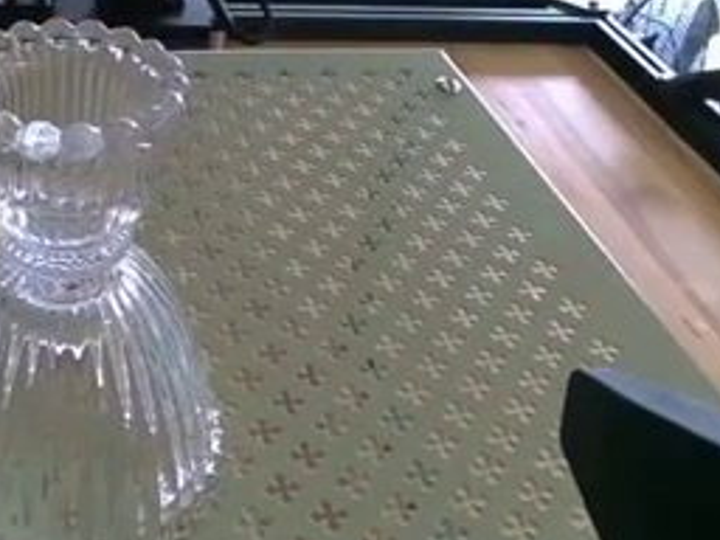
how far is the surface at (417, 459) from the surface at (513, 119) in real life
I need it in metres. 0.496 m.
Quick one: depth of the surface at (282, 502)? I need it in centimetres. 19.1 cm.
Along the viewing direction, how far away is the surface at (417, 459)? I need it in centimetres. 20.7 cm.
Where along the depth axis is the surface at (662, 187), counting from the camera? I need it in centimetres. 63.4 cm.
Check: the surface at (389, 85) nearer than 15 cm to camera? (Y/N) N.
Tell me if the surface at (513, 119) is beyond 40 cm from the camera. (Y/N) Y.
